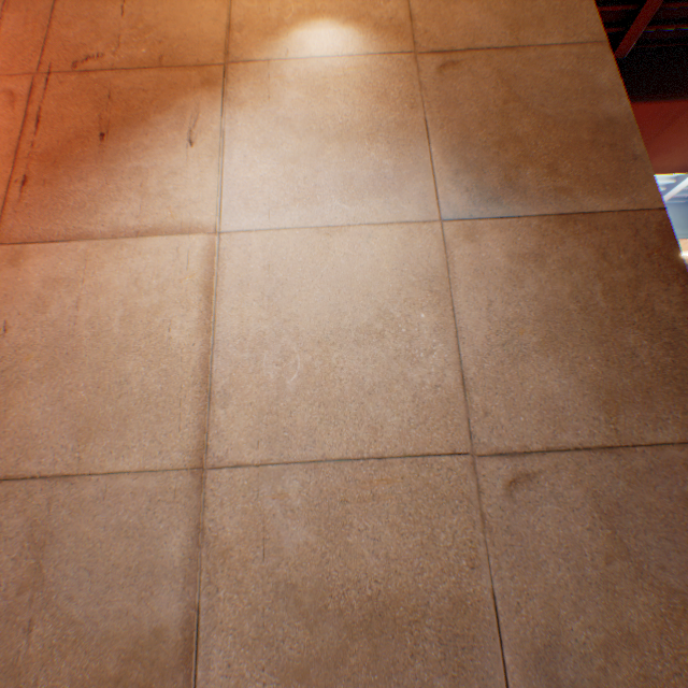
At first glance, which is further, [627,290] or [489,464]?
[627,290]

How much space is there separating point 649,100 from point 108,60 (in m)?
9.54

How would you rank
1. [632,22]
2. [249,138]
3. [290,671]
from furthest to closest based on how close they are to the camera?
[632,22] → [249,138] → [290,671]

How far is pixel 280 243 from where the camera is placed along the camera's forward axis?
2.28 m

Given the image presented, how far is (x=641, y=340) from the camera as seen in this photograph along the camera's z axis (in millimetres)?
2062

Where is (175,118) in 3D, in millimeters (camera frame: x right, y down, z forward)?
(-1258, -1684, 2572)

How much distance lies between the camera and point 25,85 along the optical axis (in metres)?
2.68

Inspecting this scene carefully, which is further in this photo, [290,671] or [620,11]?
[620,11]

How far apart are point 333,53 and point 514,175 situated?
1730mm

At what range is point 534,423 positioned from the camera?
1944mm

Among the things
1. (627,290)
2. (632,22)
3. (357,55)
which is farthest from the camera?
(632,22)

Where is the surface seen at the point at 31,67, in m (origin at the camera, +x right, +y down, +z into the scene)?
(-2.48, -2.20, 2.73)

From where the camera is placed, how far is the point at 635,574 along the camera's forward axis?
174cm

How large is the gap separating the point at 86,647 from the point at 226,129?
10.6ft

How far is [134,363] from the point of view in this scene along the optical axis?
6.81 feet

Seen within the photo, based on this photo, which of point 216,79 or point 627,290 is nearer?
point 627,290

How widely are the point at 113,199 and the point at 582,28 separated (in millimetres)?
3835

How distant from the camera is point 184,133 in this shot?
8.31ft

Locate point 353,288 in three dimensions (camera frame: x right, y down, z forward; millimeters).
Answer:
(58, -351, 2182)

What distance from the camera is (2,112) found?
262 centimetres

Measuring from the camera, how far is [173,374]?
6.73 ft

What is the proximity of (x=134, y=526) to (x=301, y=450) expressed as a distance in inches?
37.8

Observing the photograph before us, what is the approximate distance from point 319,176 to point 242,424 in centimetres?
174
